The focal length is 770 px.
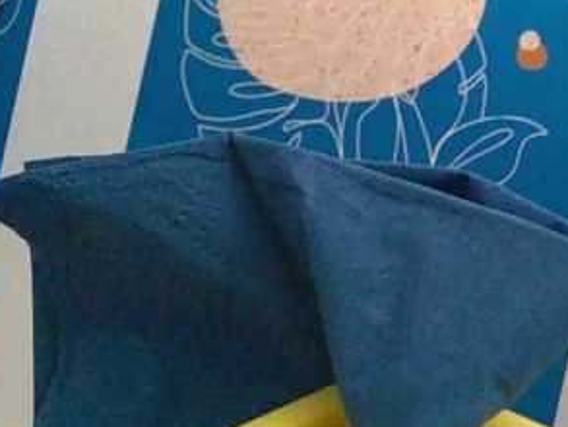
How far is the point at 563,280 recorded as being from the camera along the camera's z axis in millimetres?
67

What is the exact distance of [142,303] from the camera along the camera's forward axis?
0.117 metres

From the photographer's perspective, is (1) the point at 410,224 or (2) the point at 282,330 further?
(2) the point at 282,330

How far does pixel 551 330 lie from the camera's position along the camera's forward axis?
0.067 m

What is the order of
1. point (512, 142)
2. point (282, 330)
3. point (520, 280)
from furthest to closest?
point (512, 142), point (282, 330), point (520, 280)

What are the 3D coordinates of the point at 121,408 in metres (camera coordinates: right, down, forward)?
(-0.024, 0.029, 0.122)

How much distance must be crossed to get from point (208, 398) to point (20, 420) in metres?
0.678

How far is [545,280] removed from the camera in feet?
0.224

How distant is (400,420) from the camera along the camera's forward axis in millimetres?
72

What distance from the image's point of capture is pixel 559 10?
2.019 feet

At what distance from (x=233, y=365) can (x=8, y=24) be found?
0.675 m

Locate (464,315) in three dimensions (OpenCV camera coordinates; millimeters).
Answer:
(17, 10, 72)

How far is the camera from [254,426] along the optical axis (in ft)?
0.269

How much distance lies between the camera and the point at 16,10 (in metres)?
0.708

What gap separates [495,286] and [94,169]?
0.063 meters

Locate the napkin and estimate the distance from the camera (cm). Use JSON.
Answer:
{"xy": [282, 315], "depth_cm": 10.2}

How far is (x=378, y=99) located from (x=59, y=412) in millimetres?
554
